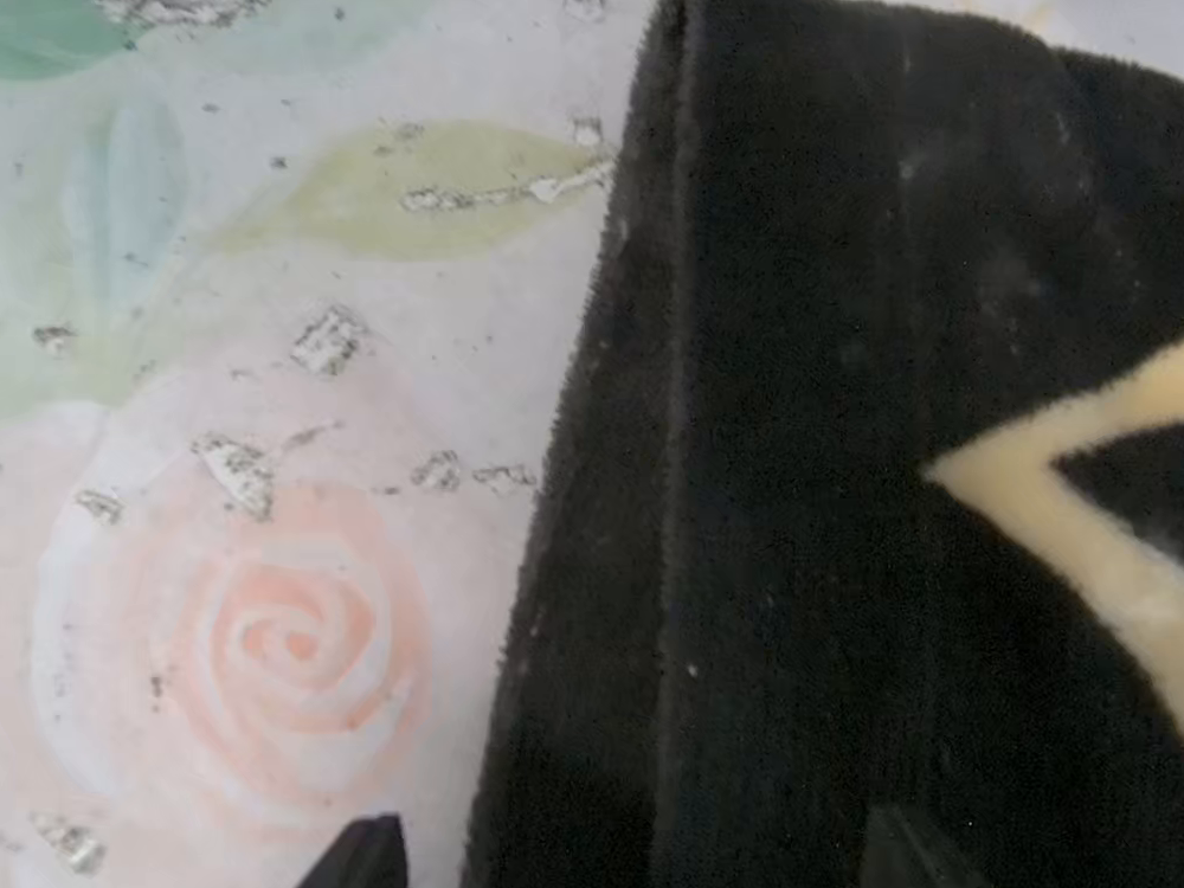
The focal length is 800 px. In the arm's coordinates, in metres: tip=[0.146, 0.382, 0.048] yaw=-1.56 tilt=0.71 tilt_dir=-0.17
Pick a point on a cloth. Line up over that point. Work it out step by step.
Cloth: at (1143, 495)
Where the gripper would land: (588, 788)
Gap right in the image ~ 0.091 m
Gap up in the image ~ 0.041 m
Image right, in the arm's axes = (cos(yaw), sin(yaw)) = (cos(-1.56), sin(-1.56)) = (0.011, -1.000)
Image up, in the arm's axes = (-sin(yaw), cos(yaw)) = (1.000, 0.011)
Move = gap right * image right + gap up * image up = 0.091 * (0.011, -1.000) + 0.041 * (1.000, 0.011) = (0.042, -0.091) m
New position = tip + move = (0.146, 0.382) + (0.042, -0.091) = (0.188, 0.291) m
Length of the move = sqrt(0.042**2 + (-0.091)**2) = 0.100 m
Lined up already (within 0.02 m)? 0.100 >= 0.02, so no
